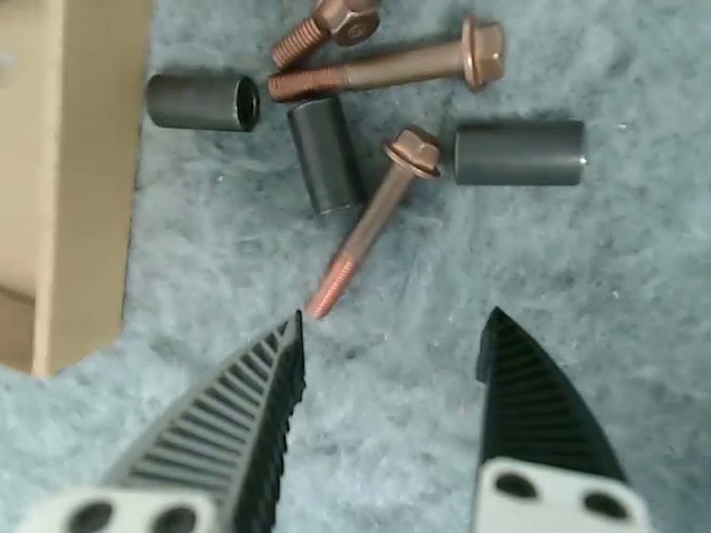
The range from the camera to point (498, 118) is 6.5 inches.
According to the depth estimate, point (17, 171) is 9.2 inches from the camera.
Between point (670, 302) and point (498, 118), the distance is 3.2 inches.
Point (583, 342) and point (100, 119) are 7.5 inches apart.
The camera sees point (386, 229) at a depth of 7.2 inches.
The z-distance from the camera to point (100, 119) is 7.3 inches.
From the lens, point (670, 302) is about 6.4 inches away.
